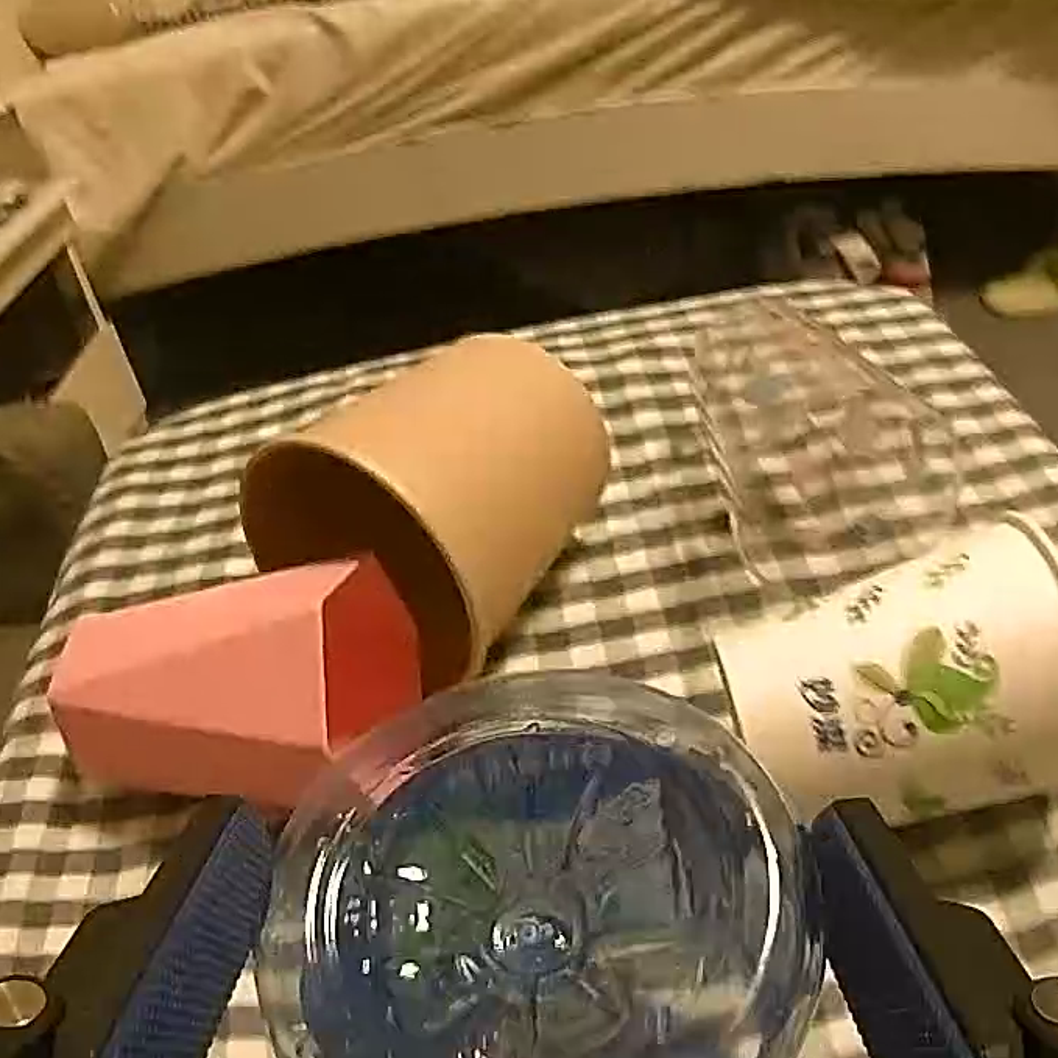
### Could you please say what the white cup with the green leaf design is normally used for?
Holding drinks

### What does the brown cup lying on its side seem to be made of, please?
It seems to be made of paper or thin cardboard.

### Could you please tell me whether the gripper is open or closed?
The gripper's jaws are open, with a clear, round object between them.

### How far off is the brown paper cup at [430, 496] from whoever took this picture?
Somewhere near 9.4 inches.

